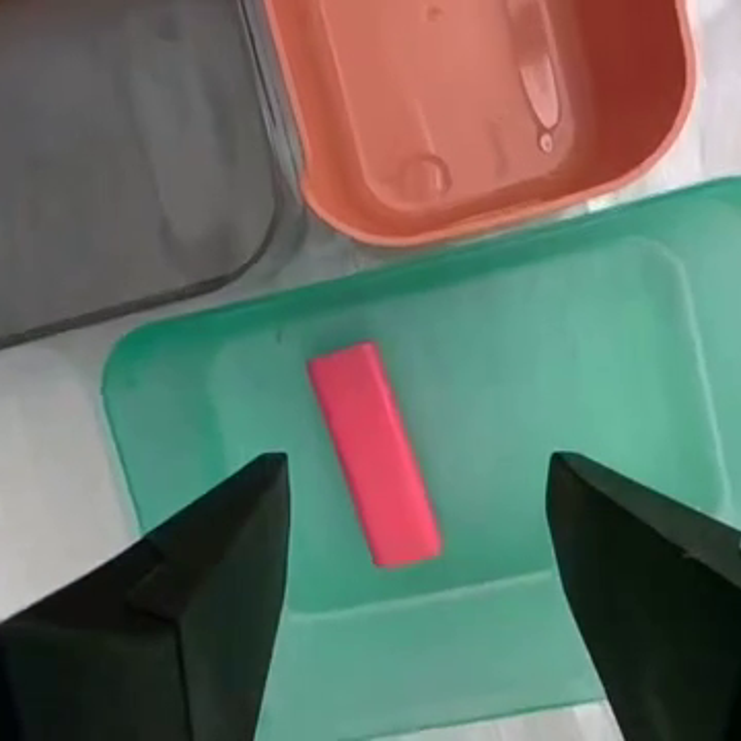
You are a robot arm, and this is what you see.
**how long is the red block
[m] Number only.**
0.08

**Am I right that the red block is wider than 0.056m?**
Nope

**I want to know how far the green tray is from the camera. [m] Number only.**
0.23

